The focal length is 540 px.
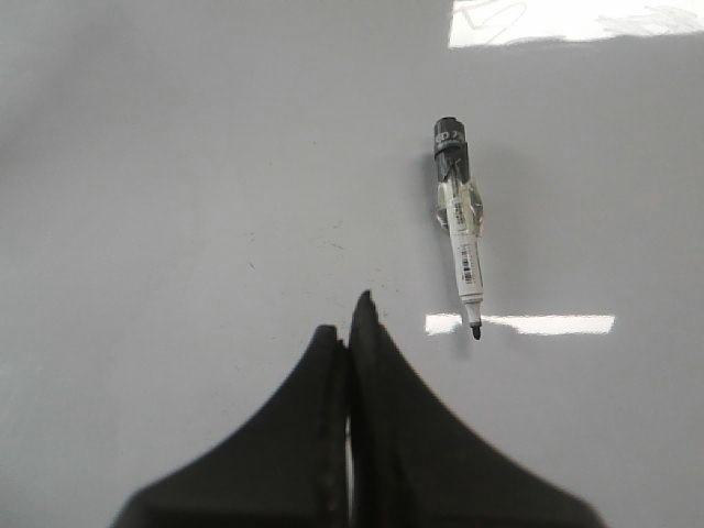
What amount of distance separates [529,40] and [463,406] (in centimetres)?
24.9

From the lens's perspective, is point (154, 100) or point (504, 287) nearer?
point (504, 287)

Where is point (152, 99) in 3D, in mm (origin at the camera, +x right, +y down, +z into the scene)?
(-142, -99, 385)

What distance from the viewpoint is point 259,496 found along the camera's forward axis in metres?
0.059

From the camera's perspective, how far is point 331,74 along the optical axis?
14.94 inches

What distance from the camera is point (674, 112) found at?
14.03 inches

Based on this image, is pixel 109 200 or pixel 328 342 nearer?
pixel 328 342

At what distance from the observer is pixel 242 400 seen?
1.105ft

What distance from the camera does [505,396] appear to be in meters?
0.327

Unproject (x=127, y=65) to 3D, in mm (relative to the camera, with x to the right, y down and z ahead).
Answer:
(-163, -125, 392)

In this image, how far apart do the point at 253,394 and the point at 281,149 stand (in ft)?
0.533

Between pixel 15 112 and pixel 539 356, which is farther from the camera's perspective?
pixel 15 112

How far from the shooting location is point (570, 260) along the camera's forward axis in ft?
1.120

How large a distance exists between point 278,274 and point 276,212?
0.137ft

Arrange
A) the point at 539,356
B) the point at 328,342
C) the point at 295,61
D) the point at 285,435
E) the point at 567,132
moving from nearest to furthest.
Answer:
the point at 285,435
the point at 328,342
the point at 539,356
the point at 567,132
the point at 295,61

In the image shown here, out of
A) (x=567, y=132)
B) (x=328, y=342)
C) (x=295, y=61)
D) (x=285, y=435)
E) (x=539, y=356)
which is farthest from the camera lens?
(x=295, y=61)

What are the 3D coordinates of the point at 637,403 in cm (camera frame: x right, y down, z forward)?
(16.8, 9.7, 32.1)

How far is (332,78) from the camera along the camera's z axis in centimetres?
37.9

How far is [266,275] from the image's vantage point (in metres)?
0.352

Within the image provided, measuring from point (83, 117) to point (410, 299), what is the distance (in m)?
0.264

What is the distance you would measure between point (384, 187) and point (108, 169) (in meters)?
0.191

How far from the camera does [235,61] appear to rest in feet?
1.268

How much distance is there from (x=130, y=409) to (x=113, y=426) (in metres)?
0.014
